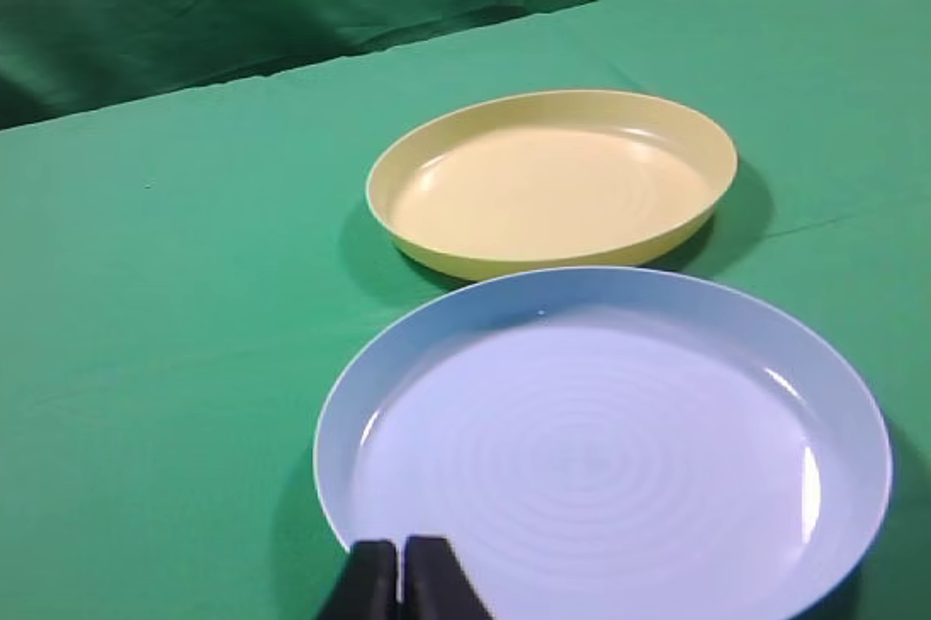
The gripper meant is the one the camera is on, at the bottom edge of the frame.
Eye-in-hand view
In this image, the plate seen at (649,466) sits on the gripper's right.
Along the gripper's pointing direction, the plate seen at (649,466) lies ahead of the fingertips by 7.0 inches.
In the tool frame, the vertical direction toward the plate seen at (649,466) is down.
